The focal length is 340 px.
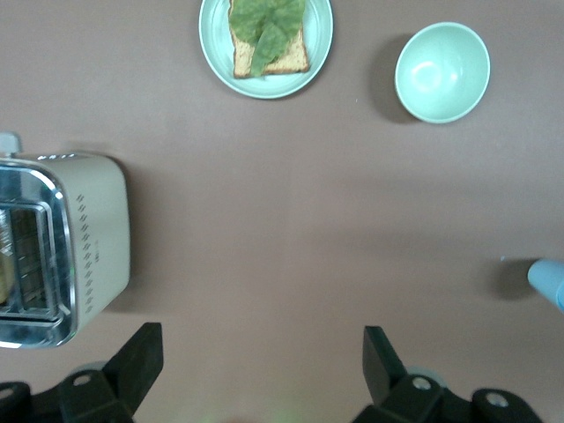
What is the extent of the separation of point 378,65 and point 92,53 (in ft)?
1.476

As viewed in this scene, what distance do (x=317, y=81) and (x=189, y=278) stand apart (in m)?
0.404

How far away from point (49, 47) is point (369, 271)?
641 millimetres

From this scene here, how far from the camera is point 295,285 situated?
61.8 centimetres

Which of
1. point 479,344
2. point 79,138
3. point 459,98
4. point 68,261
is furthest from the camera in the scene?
point 479,344

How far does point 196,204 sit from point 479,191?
1.584 ft

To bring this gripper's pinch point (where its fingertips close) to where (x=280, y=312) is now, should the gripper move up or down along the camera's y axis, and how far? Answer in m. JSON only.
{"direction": "down", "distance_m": 0.117}

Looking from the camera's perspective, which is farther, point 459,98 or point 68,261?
point 459,98

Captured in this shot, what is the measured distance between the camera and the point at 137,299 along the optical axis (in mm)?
627

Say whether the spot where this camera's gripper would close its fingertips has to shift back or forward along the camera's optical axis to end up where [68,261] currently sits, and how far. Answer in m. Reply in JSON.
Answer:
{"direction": "forward", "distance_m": 0.261}

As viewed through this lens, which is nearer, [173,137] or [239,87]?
[239,87]

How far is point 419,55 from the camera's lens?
0.514 m

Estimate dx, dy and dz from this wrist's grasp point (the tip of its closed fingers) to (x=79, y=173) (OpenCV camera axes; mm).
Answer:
(-264, -119, 290)

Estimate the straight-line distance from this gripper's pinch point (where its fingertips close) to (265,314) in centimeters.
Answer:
48.3

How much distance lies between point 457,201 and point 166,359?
60.9 centimetres

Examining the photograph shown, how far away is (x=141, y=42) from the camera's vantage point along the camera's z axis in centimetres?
52.9

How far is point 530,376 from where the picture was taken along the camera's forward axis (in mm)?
655

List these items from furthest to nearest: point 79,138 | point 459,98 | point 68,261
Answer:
point 79,138 > point 459,98 > point 68,261

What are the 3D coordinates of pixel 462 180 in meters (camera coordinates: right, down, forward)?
(0.299, -0.059, 0.572)

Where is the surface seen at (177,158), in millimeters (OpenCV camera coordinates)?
(-179, -95, 569)

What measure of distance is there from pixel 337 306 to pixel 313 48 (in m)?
0.439

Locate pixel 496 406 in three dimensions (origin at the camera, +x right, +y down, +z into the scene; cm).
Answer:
(5.8, 5.2, 9.2)

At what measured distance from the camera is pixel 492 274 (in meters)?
0.610

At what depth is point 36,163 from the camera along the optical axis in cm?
41.0

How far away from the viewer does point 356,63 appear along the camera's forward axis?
533mm

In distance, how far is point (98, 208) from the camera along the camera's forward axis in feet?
1.568

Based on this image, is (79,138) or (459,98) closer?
(459,98)
